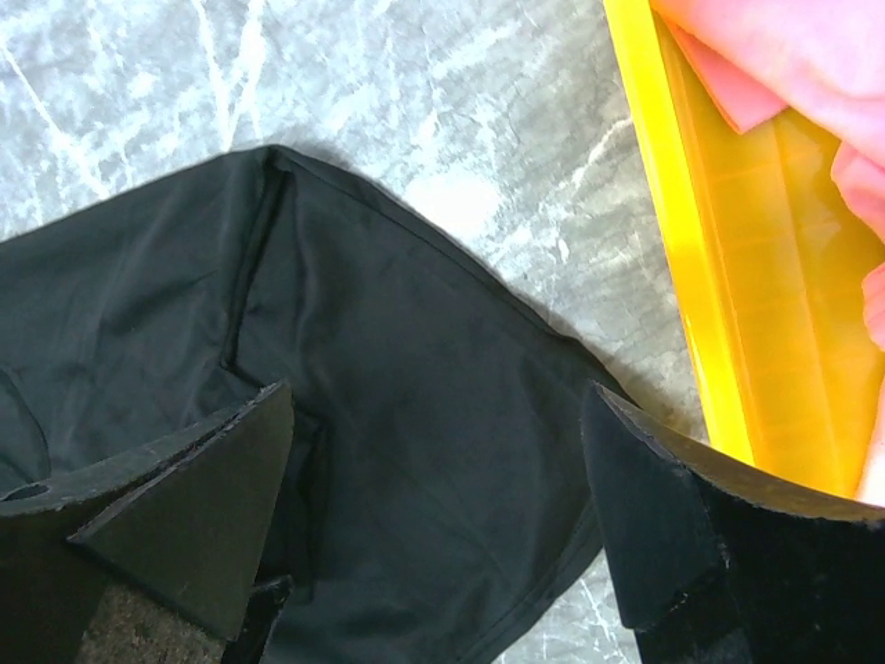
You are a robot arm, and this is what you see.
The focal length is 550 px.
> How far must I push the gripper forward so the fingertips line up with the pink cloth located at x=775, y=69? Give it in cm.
10 cm
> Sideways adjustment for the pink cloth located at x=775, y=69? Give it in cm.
right: 11 cm
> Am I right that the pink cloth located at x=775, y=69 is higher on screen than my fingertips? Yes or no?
yes
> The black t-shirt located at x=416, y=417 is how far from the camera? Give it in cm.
29 cm
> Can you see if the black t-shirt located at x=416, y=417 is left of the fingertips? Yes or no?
yes
